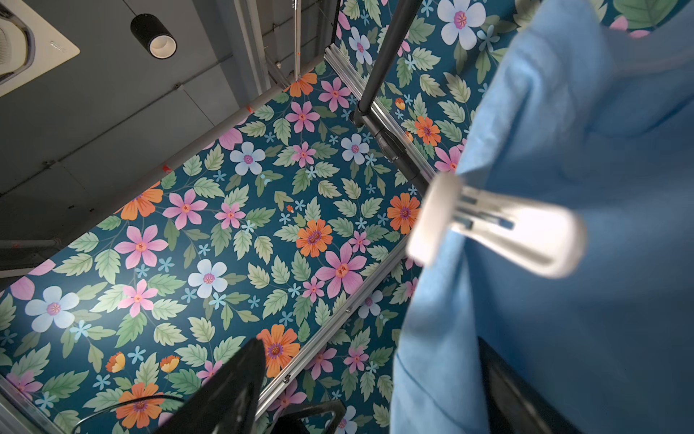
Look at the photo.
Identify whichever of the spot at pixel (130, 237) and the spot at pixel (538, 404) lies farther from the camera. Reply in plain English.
My answer is the spot at pixel (130, 237).
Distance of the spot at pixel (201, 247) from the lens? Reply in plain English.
Depth: 23.7 inches.
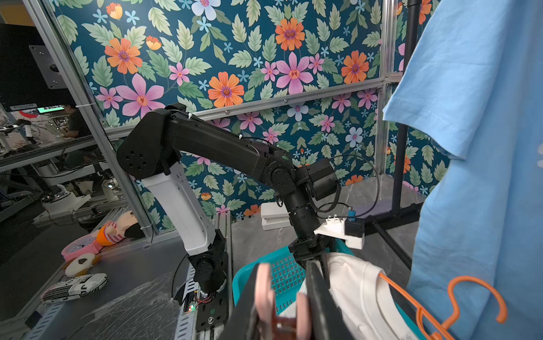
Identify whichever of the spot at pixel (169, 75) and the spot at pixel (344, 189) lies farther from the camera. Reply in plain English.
My answer is the spot at pixel (344, 189).
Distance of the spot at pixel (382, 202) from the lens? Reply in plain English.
Depth: 28.1 inches.
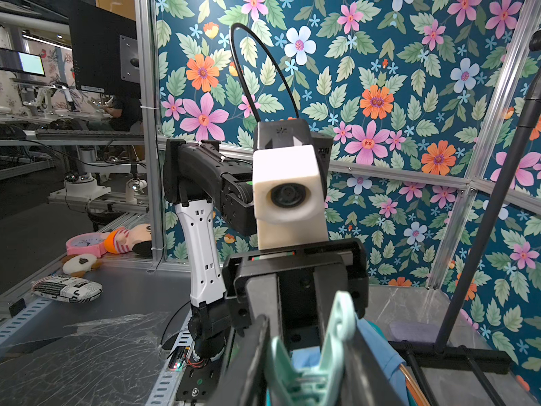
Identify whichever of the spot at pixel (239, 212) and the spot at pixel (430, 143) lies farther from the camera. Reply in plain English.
My answer is the spot at pixel (430, 143).
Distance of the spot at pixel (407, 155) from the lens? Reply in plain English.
Depth: 27.0 inches.
